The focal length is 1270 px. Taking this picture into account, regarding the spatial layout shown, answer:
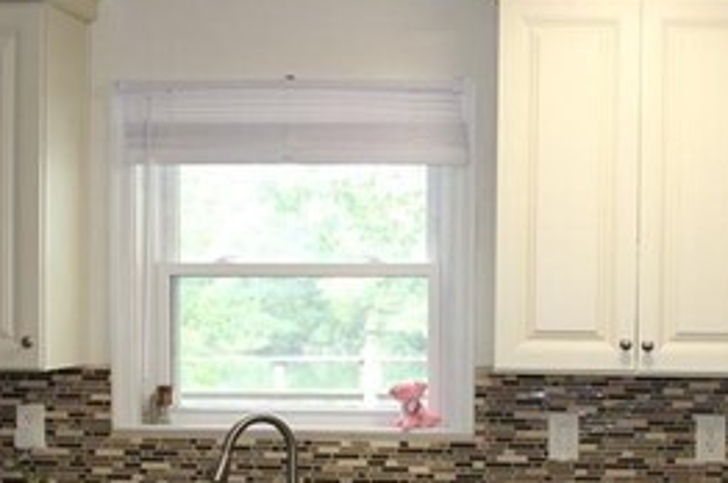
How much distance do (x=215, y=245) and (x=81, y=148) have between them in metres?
0.40

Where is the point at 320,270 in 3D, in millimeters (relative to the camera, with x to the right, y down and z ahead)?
(-106, 77, 3302)

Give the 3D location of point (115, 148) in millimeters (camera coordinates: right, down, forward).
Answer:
(-615, -227, 3360)

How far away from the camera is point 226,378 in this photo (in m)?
3.36

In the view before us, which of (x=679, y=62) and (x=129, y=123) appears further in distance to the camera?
(x=129, y=123)

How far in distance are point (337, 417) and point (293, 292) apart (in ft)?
1.13

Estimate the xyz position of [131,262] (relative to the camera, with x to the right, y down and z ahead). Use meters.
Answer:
(-0.58, 0.06, 3.36)

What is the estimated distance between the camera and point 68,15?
3.22 metres

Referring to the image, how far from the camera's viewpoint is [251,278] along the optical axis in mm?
3354

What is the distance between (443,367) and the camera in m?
3.21

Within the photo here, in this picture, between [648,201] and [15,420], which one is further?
[15,420]

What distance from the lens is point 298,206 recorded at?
11.0 ft

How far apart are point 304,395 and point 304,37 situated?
2.96 ft

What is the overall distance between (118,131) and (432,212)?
813 mm

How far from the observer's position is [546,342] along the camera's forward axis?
2824 millimetres

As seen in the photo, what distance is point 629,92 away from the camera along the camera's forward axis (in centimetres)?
281

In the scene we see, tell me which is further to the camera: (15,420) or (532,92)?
(15,420)

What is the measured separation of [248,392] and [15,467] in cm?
61

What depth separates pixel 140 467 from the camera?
10.8 ft

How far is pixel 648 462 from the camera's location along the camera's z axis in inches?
119

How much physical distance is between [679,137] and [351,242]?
0.92 metres
